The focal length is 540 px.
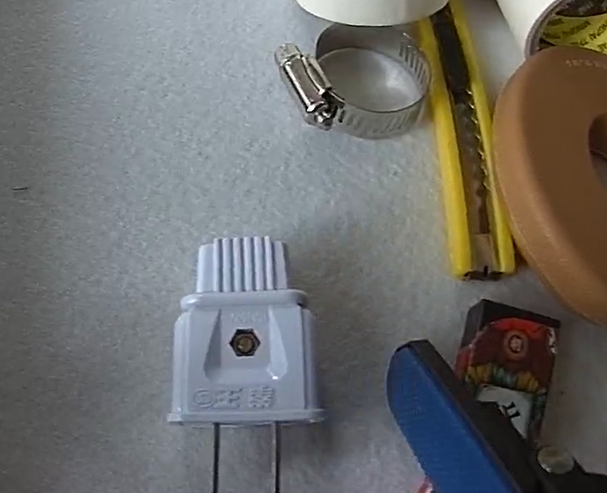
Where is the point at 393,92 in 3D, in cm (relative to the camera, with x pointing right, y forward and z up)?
(2.8, 15.1, 4.4)

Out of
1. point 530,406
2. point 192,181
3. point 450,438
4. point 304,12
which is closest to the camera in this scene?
point 450,438

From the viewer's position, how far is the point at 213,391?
0.104 m

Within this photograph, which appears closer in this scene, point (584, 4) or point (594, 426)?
point (594, 426)

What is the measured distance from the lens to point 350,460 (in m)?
0.115

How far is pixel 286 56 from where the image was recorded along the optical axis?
0.462ft

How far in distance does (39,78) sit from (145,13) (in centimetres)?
4.1

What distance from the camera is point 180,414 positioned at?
10.2 cm

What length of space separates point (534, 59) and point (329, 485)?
119 millimetres

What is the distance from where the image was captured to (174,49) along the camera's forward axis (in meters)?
0.152

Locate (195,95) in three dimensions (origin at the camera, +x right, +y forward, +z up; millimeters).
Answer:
(-30, 146, 43)

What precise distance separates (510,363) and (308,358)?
48mm

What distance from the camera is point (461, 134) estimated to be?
0.461ft

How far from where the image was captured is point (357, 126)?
140mm

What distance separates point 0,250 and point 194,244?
0.052m

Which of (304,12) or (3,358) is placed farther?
(304,12)

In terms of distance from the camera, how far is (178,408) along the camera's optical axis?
0.335ft
